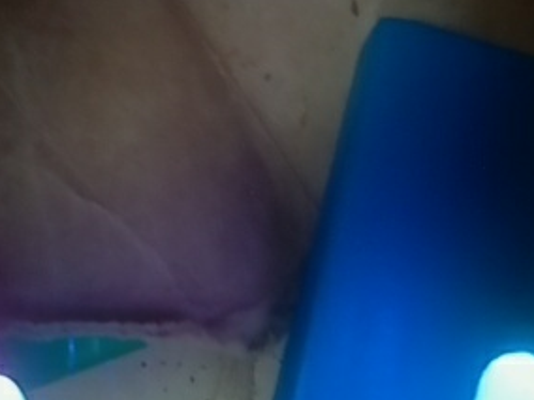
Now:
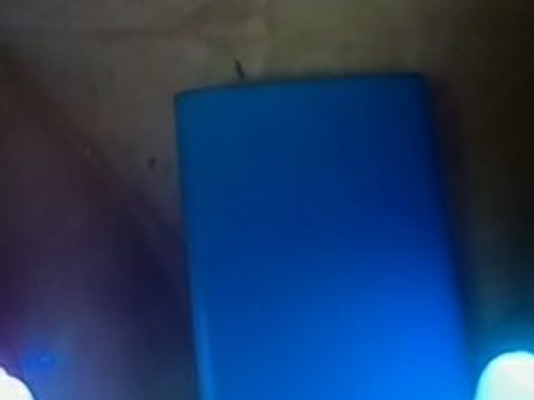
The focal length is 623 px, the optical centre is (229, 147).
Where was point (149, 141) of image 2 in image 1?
[267, 58]
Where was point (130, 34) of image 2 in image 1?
out of view
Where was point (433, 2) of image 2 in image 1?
out of view
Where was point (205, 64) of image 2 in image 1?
out of view
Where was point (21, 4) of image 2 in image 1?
out of view
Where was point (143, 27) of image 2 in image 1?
out of view
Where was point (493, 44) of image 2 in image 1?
out of view
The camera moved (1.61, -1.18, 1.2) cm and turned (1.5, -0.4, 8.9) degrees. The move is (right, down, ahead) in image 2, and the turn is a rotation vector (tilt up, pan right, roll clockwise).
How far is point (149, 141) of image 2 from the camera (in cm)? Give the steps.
Match in image 1: (267, 58)
Lens distortion: small
Without the rotation = (267, 58) rotated by (-1.5, 0.4, -8.9) degrees = (258, 69)
Disparity in x = 258 - 149 = 109 px
Pixels from centre = 258 - 229 = 29 px
Depth = (focal length * move right - pixels from centre * move ahead) / disparity = (623 * 1.61 - 29 * 1.2) / 109 = (1003.03 - 34.8) / 109 = 968.23 / 109 = 8.9 cm
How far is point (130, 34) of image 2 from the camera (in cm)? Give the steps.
Match in image 1: out of view, so can't triangulate
Estimated depth ≈ 8.7 cm
